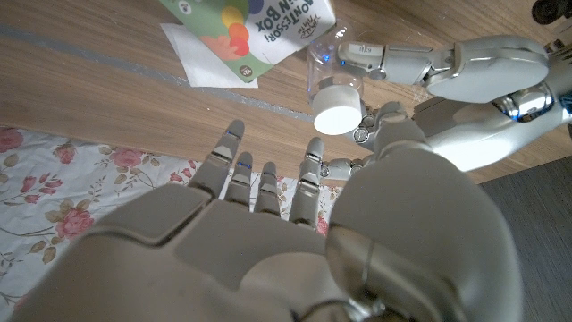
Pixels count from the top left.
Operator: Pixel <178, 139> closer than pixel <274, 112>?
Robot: No.
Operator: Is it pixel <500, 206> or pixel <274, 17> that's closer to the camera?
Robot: Pixel <274, 17>.
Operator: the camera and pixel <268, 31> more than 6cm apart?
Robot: Yes.
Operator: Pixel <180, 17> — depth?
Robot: Approx. 14.3cm.
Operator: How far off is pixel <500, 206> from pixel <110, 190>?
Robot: Approx. 225.4cm.
